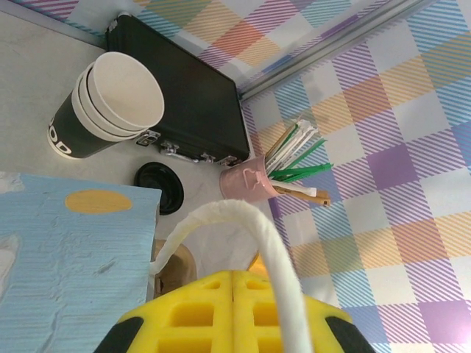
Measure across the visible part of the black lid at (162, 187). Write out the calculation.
True size ≈ 9.0 cm
Opposite edges: (143, 165), (180, 207)
Apparent size = √((180 − 143)² + (207 − 165)²) = 56 px
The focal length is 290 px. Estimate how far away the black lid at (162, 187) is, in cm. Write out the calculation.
Depth = focal length × true size / apparent size = 290 × 9.0 / 56 = 46.6 cm
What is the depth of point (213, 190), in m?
0.600
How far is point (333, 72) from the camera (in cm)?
74.2
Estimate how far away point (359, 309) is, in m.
0.713
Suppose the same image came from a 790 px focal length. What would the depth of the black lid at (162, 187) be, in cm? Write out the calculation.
Depth = focal length × true size / apparent size = 790 × 9.0 / 56 = 127.0 cm
